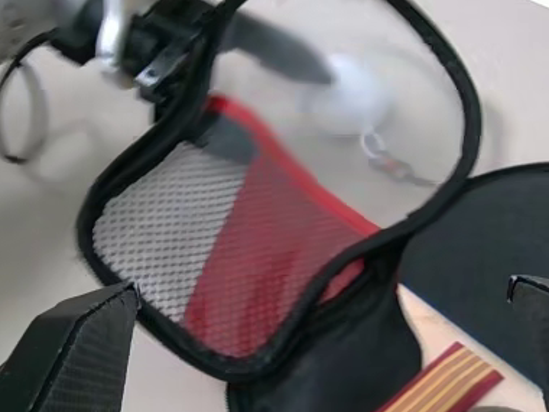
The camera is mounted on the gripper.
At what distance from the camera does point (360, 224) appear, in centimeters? Estimated at 32.1 centimeters.
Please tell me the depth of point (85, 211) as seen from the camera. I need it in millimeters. Depth: 289 millimeters.
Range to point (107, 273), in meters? Approximately 0.276 meters.
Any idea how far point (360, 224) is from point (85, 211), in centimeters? Looks like 14.7 centimeters.
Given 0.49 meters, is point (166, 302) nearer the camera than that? yes
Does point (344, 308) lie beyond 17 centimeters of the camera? yes
